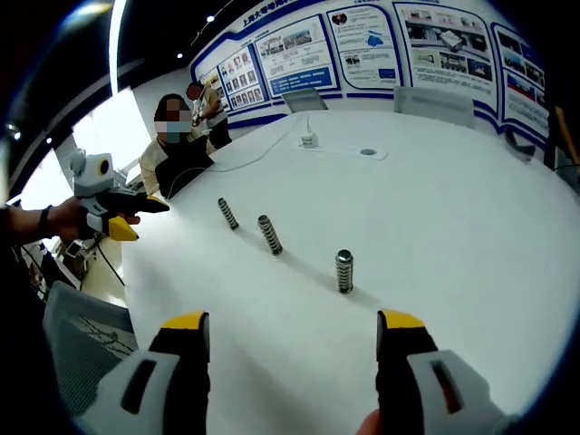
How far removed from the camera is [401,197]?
276mm

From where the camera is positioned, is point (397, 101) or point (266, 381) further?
point (397, 101)

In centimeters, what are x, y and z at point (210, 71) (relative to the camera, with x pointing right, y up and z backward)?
(-168.4, 310.9, -265.1)

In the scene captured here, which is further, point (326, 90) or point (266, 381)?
point (326, 90)

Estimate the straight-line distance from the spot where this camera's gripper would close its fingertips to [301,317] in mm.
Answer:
61

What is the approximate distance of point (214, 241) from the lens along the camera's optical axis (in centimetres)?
30.1

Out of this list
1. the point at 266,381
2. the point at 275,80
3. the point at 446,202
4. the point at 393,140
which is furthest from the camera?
the point at 275,80

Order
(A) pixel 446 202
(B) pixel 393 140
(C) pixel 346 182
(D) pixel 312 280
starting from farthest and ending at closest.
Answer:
(B) pixel 393 140 > (C) pixel 346 182 > (A) pixel 446 202 > (D) pixel 312 280

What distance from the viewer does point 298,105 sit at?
4.499 ft

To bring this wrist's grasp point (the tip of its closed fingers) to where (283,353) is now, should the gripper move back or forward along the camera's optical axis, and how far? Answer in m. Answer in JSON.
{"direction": "forward", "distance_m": 0.025}

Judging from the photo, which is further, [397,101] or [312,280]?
[397,101]

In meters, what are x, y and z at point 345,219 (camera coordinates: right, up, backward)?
(0.075, 0.007, -0.268)

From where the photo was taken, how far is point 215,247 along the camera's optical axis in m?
0.289

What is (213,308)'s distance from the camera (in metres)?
0.204

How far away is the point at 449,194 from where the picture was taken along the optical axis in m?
0.250

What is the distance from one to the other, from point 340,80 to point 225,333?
7.944 ft

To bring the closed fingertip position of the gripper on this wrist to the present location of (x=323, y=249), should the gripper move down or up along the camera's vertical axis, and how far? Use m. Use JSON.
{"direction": "up", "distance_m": 0.030}

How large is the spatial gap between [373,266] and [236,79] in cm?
365.7

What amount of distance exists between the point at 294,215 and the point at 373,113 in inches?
31.12

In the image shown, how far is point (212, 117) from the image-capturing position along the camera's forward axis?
2.006 meters

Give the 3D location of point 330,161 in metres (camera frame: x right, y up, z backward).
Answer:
(0.085, 0.145, -0.420)

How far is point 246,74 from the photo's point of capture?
92.17 inches

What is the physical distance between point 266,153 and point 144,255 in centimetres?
45.2

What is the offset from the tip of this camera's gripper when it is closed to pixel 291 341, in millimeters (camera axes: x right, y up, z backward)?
(-6, -51, -34)

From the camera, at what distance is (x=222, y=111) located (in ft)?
6.882

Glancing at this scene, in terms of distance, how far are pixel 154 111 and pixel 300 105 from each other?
3.784m

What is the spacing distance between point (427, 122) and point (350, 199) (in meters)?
0.677
